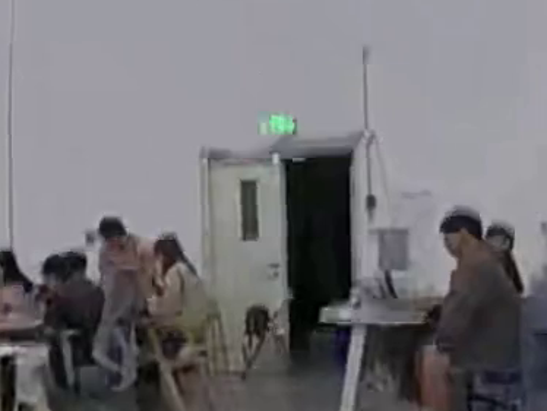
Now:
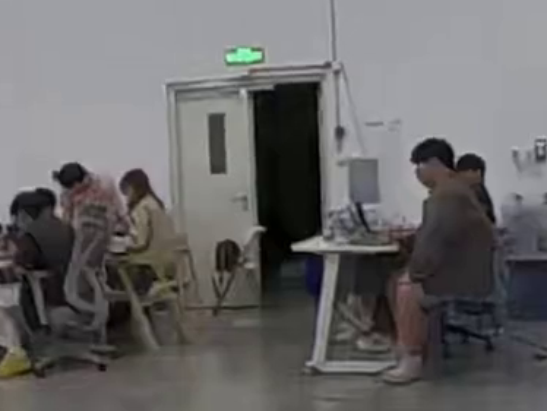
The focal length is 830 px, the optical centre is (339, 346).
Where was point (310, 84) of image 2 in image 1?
[343, 153]
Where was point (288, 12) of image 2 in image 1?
[321, 82]
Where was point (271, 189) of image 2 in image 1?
[302, 256]
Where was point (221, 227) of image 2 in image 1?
[252, 293]
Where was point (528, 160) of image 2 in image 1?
out of view
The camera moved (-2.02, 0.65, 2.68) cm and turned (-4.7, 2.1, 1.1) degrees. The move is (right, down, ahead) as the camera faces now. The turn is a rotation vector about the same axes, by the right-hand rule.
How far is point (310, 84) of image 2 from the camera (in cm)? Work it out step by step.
Match in image 1: (343, 153)
Lens distortion: too large to triangulate
Estimated depth ≈ 702.8 cm
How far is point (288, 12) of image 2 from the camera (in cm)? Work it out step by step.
Match in image 1: (321, 82)
Lens distortion: too large to triangulate
Estimated depth ≈ 680.3 cm
